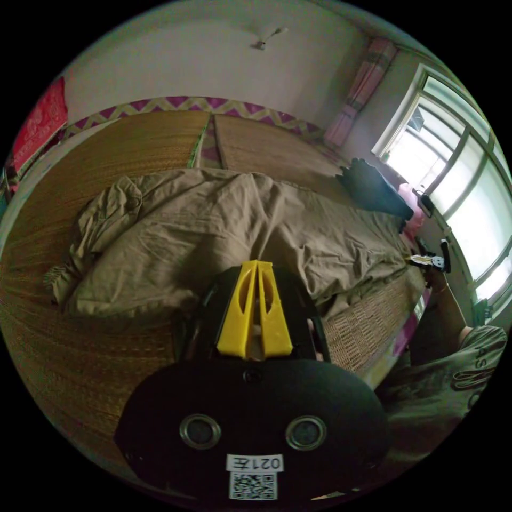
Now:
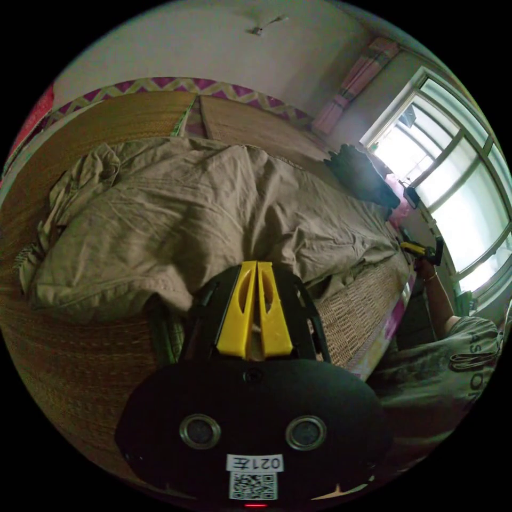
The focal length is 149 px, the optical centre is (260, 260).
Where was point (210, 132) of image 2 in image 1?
[224, 157]
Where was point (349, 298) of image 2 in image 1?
[354, 317]
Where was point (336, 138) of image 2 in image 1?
[349, 149]
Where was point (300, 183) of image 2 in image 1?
[306, 203]
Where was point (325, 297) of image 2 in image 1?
[329, 316]
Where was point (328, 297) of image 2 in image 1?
[333, 316]
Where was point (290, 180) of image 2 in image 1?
[295, 202]
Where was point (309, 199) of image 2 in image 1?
[317, 220]
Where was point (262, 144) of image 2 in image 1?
[273, 165]
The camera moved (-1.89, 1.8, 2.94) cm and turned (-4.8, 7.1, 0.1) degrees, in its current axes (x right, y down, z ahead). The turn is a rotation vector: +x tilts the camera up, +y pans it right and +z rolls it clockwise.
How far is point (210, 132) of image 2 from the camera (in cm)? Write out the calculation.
In image 1: (224, 157)
Lens distortion: too large to triangulate
Depth: about 35.6 cm
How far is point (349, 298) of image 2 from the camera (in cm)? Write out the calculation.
In image 1: (354, 317)
Lens distortion: too large to triangulate
Depth: about 28.2 cm
